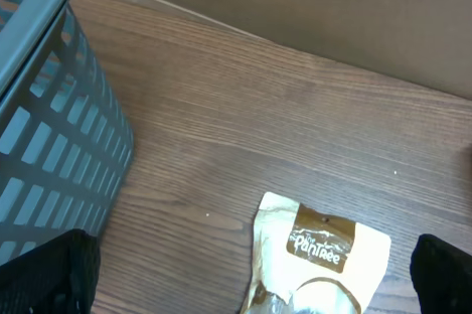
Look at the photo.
[request] Self-check: in my camera frame, up or down to aim at the brown snack bag at (321,254)?
[reply] down
[request] fingers to the basket at (30,132) how far
Report lengths in cm. Round it. Spell it out.
[reply] sixteen centimetres
[request] Does the brown snack bag at (321,254) lie on the left-hand or right-hand side of the gripper?
[reply] right
[request] How far forward until the jaws are level with the brown snack bag at (321,254), in cm? Round it. Spell it out.
[reply] nineteen centimetres
